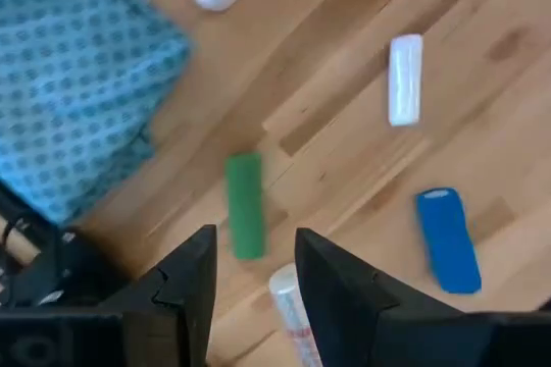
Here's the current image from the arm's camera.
A person faces the camera. To push the white tube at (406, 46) toward the green woven roll, which way should they slide it, their left or right? right
Were the white tube moved across to the gripper's other side, would it appear right of the gripper in the image? no
